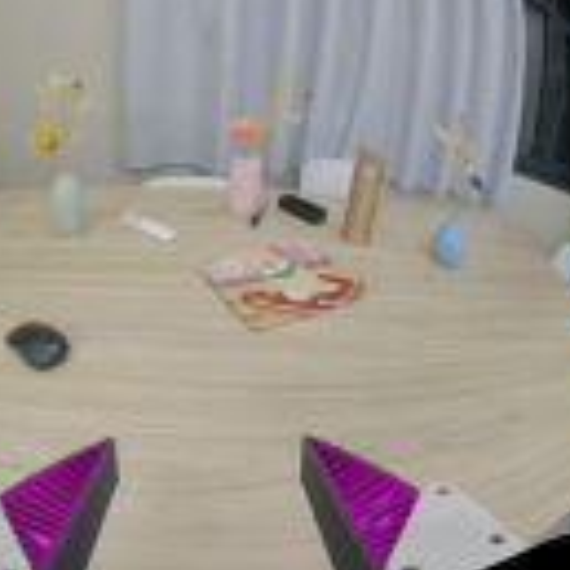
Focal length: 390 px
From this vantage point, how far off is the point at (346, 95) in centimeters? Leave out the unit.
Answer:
132.4
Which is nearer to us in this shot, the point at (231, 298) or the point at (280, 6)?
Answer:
point at (231, 298)
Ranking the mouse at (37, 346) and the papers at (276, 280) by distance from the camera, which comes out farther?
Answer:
papers
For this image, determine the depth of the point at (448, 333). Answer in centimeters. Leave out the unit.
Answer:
62.6
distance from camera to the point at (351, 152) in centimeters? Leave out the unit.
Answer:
144.5
